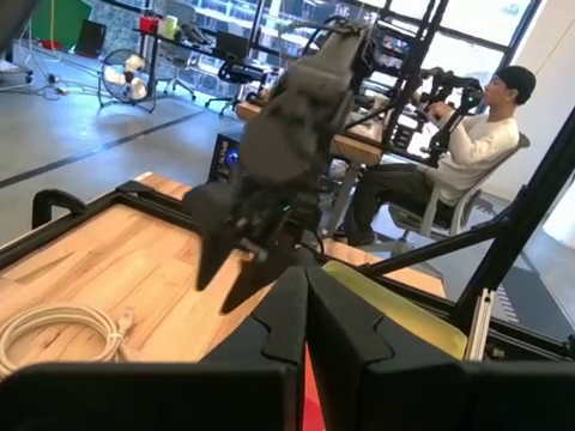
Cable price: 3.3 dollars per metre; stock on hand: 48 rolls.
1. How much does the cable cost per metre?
The cable costs 3.3 dollars per metre.
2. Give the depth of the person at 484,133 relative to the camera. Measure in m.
About 2.22 metres from the camera.
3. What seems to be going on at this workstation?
Robot arms seem to be working over a wooden tabletop, though the exact task isn't clear.
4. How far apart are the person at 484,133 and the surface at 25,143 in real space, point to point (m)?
About 3.29 metres apart.
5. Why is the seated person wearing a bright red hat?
The hat is black, not red.
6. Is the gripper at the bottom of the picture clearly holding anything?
No, it doesn't clearly hold anything, though something red is visible just beyond its fingers.
